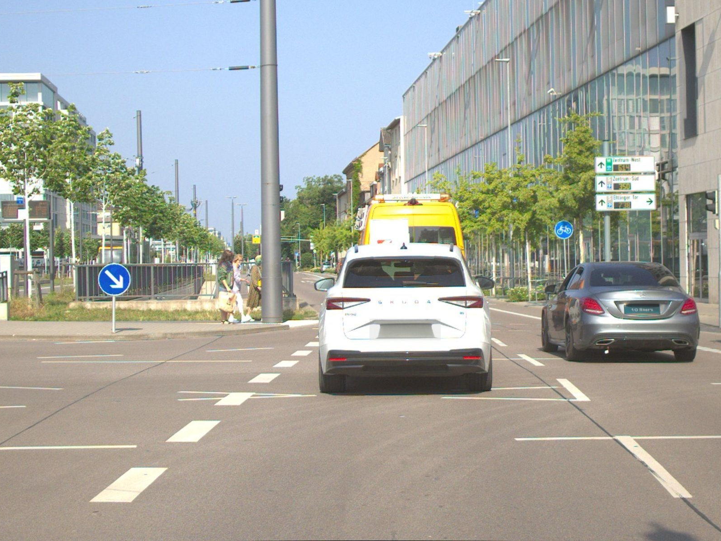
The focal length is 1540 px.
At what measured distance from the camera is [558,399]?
15.4 metres

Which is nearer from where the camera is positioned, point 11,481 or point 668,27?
point 11,481

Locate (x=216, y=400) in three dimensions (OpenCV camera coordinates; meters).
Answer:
(-1.47, 1.31, 15.71)

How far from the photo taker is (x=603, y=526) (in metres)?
8.61

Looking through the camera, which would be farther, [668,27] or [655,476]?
[668,27]

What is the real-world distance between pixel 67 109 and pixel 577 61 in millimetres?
36704

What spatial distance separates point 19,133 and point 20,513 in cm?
3259

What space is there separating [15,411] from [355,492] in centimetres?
587

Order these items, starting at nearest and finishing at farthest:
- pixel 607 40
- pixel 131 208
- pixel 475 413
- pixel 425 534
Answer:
pixel 425 534 → pixel 475 413 → pixel 607 40 → pixel 131 208

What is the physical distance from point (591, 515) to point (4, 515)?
134 inches

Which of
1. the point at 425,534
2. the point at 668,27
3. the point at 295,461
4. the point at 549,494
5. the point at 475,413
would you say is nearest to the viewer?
the point at 425,534

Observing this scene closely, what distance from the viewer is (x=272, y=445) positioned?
39.2 feet

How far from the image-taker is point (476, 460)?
1102 centimetres

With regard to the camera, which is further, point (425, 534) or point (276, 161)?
point (276, 161)

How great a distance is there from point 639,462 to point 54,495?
161 inches

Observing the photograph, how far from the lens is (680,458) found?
11.2 metres

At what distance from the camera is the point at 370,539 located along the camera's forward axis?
821 cm

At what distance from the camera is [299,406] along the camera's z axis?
1503 cm

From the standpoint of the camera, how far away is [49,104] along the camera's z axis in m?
41.1

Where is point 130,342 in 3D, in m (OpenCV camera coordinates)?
(-4.09, 1.27, 27.39)

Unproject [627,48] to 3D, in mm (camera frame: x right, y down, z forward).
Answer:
(10802, -8925, 62456)

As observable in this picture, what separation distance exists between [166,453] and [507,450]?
255cm

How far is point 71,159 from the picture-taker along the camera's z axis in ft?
135
